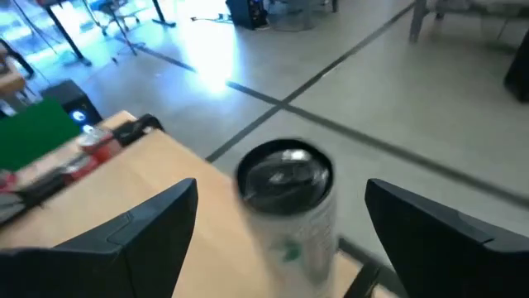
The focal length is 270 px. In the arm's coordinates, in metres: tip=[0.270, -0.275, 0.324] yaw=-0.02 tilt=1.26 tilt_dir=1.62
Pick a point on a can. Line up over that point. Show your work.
Can: at (288, 206)
Where the gripper would land: (299, 246)
Gap right in the picture ≈ -0.003 m
Gap up in the picture ≈ 0.011 m
Picture right, in the arm's axes = (cos(yaw), sin(yaw)) = (cos(-0.02), sin(-0.02)) = (1.000, -0.020)
Picture up, in the arm's axes = (-sin(yaw), cos(yaw)) = (0.020, 1.000)
Move = gap right × picture right + gap up × picture up = -0.003 × (1.000, -0.020) + 0.011 × (0.020, 1.000) = (-0.003, 0.011) m
Goal = tip + move = (0.270, -0.275) + (-0.003, 0.011) = (0.267, -0.264) m
Distance to move = √((-0.003)² + 0.011²) = 0.011 m
Already lined up (within 0.02 m)? 0.011 < 0.02, so yes
